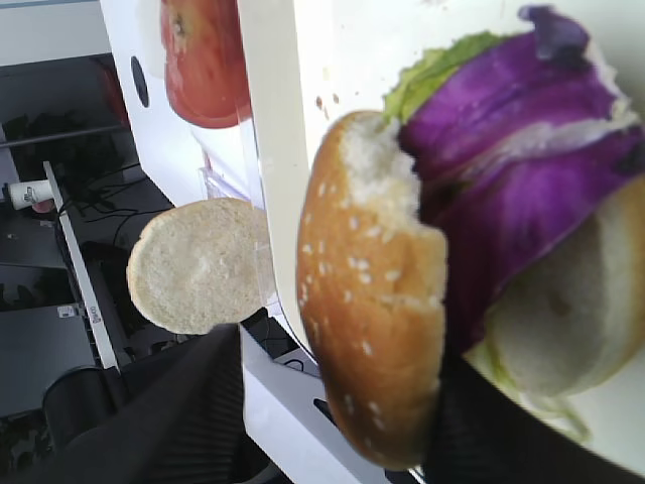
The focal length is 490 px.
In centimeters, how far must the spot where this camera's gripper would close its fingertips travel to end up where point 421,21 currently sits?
10.3

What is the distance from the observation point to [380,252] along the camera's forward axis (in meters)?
0.091

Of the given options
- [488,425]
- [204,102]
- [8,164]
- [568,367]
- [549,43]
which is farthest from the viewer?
[8,164]

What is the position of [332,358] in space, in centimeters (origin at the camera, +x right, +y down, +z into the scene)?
(0.1, 2.8, 10.5)

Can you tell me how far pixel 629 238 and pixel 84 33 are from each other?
134.5 centimetres

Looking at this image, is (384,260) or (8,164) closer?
(384,260)

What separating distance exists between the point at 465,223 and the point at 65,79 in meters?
2.808

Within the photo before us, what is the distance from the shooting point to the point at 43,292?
297.2 centimetres

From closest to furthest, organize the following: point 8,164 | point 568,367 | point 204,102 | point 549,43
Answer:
point 549,43
point 568,367
point 204,102
point 8,164

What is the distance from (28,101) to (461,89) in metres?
2.806

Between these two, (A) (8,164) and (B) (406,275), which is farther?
(A) (8,164)

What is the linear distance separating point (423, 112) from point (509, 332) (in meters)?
0.070

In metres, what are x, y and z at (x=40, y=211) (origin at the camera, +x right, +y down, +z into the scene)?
(-0.812, -0.044, 1.418)

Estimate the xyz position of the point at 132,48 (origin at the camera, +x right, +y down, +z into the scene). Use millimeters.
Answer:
(-215, -198, 553)

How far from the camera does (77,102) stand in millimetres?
2531

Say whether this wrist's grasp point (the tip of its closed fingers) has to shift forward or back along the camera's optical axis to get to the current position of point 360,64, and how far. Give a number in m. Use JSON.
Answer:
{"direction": "forward", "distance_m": 0.071}

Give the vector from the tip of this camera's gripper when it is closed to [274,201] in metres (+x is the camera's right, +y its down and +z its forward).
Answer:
(-0.026, -0.039, 0.136)

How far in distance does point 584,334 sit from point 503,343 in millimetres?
28

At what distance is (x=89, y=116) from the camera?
101.40 inches

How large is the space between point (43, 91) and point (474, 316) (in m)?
2.812

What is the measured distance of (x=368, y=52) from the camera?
0.187 metres

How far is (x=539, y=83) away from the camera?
0.097 meters

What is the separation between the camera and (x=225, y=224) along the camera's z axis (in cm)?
29.4

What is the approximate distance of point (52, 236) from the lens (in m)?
1.288

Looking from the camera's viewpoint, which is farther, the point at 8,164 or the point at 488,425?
the point at 8,164

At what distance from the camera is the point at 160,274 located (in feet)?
0.945

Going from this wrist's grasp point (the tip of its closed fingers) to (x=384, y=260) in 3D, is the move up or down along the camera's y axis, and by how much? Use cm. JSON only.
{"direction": "up", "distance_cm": 1.9}
